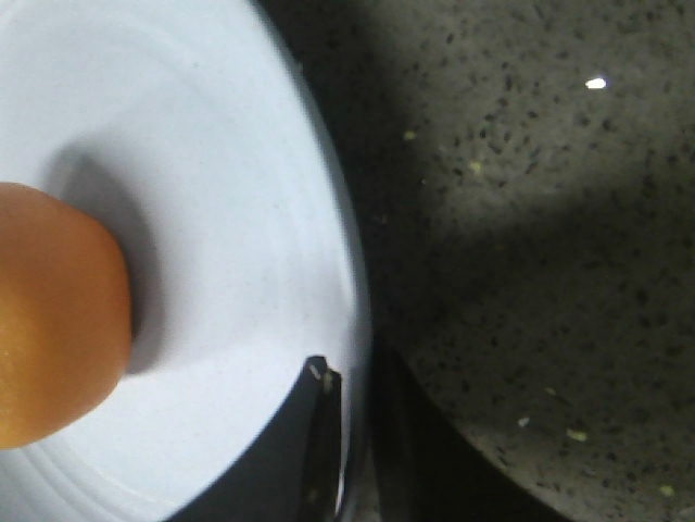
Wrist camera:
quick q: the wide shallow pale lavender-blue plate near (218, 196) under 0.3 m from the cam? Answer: Yes
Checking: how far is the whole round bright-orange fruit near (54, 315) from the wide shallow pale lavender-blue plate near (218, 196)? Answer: It's about 4.9 cm.
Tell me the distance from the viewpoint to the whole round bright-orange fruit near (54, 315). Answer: I'd say 13.0 cm.
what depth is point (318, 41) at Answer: Around 13.1 cm.
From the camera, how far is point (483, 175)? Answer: Its depth is about 11.7 cm.
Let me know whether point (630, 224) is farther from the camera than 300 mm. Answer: No
